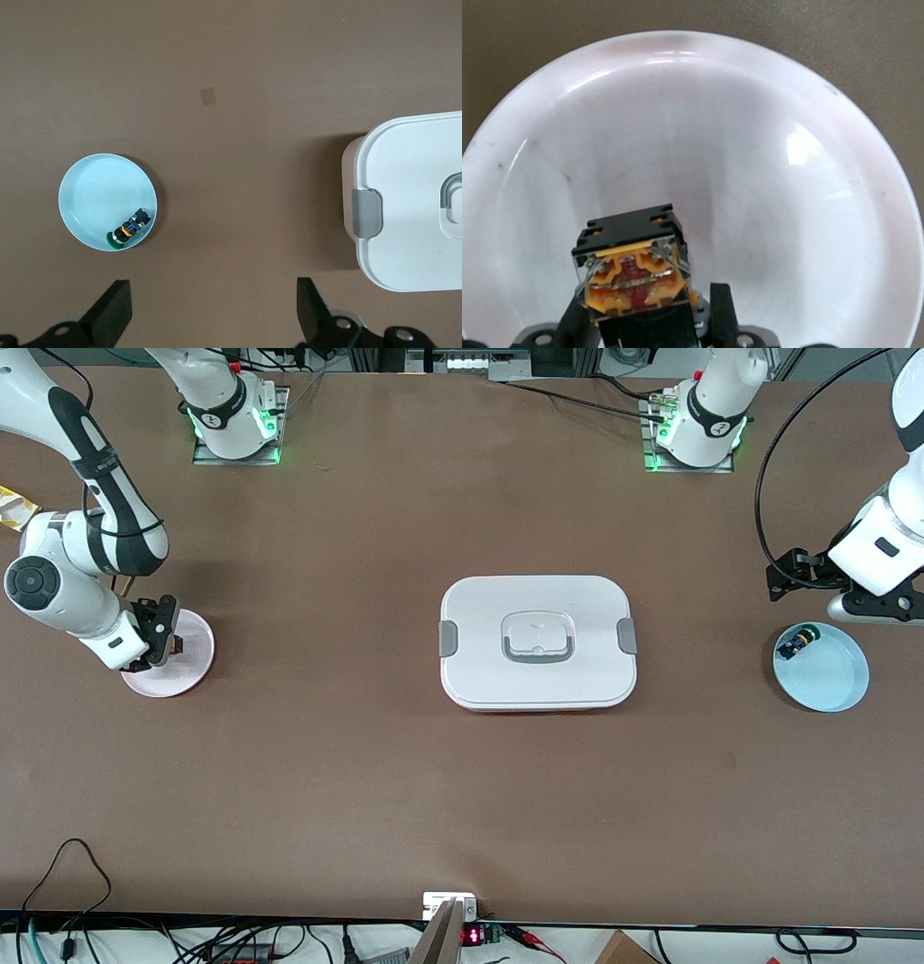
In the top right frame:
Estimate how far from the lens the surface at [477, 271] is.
Approx. 17.7 cm
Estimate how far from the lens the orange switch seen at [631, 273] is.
Approx. 12.9 cm
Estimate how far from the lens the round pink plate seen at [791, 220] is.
Approx. 16.9 cm
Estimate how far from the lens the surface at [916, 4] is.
Approx. 14.9 cm
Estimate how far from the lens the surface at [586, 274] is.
Approx. 12.9 cm
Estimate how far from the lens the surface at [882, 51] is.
Approx. 15.4 cm
